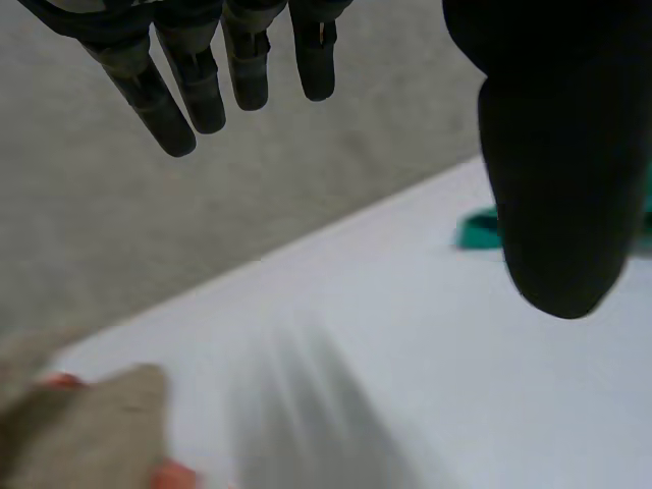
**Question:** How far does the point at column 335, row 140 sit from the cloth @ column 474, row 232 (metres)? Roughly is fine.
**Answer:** Just about 0.28 m.

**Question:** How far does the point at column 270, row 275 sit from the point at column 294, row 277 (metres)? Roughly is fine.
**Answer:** Just about 0.05 m.

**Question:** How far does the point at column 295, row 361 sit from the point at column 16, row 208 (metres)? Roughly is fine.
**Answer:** Just about 0.44 m.

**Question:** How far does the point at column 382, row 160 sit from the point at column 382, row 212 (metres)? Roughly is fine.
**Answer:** Just about 0.09 m.

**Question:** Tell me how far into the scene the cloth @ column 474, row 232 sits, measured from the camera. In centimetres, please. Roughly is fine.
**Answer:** The camera is 43 cm from the cloth @ column 474, row 232.

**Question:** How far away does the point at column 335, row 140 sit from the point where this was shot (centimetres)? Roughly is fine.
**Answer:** The depth is 62 cm.

